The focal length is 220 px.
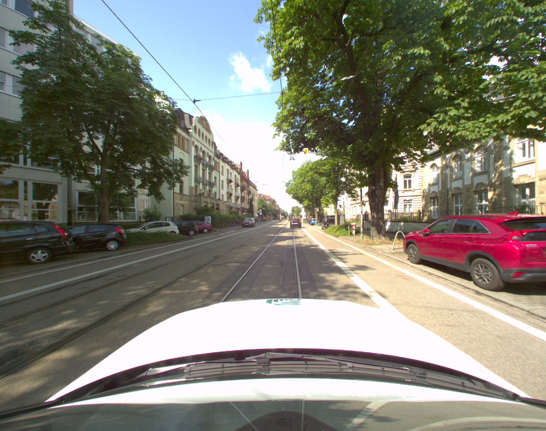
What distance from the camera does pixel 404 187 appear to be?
3266 cm

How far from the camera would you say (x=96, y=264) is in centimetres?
791

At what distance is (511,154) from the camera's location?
1419 centimetres

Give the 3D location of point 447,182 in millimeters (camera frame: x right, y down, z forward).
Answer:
(16742, -3107, 20036)

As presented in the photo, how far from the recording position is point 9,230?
8.48 m

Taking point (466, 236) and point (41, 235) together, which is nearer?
point (466, 236)

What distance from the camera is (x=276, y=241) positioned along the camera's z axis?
14353 mm

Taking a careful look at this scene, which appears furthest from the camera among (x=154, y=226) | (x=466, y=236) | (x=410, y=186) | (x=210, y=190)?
(x=210, y=190)

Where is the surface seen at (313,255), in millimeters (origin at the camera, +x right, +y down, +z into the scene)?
(1704, 1654, 8985)

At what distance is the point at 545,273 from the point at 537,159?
14878 millimetres

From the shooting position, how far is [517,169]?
13831mm

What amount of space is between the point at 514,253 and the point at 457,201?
2004 centimetres

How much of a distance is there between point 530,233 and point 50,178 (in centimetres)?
2437

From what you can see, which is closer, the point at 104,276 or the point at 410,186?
the point at 104,276

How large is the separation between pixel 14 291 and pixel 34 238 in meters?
4.15

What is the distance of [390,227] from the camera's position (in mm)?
19198

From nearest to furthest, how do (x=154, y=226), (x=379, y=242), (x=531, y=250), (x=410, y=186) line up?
(x=531, y=250), (x=379, y=242), (x=154, y=226), (x=410, y=186)

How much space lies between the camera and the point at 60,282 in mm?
5631

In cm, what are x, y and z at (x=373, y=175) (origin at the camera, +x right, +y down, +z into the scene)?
(581, -226, 1218)

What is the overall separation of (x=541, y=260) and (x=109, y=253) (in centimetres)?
1426

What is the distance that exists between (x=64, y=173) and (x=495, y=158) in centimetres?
3187

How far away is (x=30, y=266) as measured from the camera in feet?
25.7

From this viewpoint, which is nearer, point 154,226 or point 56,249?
point 56,249
